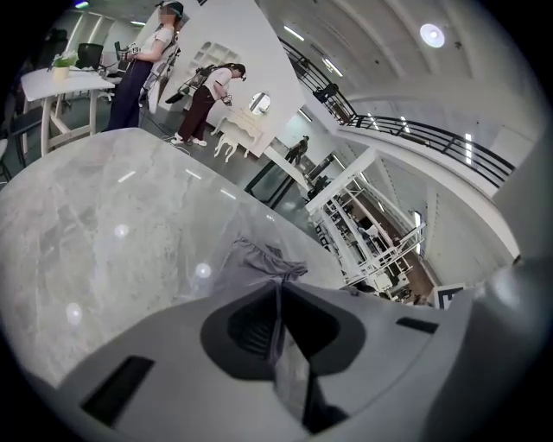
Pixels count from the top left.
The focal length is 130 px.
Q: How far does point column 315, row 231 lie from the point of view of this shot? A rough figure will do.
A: 3.1 m
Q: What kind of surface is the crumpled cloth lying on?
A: A glossy grey, marble-patterned tabletop
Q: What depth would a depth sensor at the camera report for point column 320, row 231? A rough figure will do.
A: 3.1 m
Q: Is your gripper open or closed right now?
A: It looks closed or nearly closed, with its dark jaws meeting near the tip.
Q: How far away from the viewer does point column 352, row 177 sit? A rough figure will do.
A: 2.9 m
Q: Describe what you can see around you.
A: Just past my gripper is a crumpled grey cloth on a pale, marbled tabletop. Beyond it, two people in light tops and dark trousers stand near white furniture in a large indoor space. On the right there are white metal frames and an upper level with a black railing.
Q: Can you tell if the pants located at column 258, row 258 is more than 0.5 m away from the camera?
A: no
